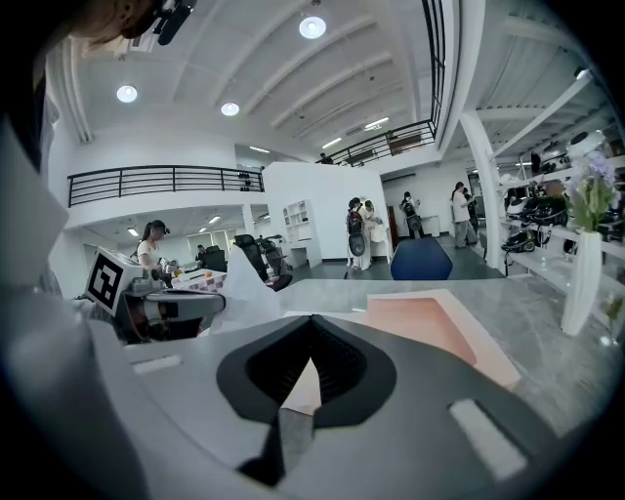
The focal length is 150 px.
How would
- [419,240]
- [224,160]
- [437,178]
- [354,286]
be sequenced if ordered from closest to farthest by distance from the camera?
1. [354,286]
2. [419,240]
3. [437,178]
4. [224,160]

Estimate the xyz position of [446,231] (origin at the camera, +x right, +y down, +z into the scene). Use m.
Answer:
(4.495, -0.414, 3.988)

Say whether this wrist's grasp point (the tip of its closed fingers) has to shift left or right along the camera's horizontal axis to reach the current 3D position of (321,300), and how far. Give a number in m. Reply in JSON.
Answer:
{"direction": "right", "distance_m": 0.040}

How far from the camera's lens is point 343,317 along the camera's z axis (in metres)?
0.429

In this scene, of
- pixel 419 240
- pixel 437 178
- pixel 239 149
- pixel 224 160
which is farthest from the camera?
pixel 239 149

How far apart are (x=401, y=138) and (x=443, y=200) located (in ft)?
7.970

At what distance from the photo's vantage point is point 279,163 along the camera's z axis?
14.628ft

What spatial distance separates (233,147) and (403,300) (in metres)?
6.594

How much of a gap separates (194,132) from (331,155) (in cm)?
500.8

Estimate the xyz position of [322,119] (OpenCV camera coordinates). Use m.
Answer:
(0.406, -5.610, 5.481)

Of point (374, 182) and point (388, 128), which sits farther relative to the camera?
point (388, 128)

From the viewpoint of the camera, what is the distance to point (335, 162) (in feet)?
17.239

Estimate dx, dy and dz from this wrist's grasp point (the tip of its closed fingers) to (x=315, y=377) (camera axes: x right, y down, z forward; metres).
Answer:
(0.011, 0.216, 0.132)

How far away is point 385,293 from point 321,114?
7532 millimetres

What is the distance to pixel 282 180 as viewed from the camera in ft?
14.846

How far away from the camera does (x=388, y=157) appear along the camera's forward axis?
3781 millimetres

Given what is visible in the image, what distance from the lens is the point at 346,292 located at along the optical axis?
0.607 meters

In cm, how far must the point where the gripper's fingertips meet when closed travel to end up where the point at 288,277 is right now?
195.9

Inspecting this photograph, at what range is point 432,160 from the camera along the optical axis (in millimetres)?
3114

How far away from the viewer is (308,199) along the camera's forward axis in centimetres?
411.3

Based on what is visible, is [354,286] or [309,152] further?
[309,152]

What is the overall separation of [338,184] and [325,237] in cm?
149.8

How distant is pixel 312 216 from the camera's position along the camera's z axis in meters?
4.193

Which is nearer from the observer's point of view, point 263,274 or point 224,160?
point 263,274

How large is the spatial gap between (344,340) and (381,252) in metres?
3.377

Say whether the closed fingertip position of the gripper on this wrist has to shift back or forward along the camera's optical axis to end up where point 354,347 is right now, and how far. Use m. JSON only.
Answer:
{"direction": "back", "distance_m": 0.036}

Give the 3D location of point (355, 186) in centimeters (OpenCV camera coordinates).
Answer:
(101.8, -140.4, 335.5)
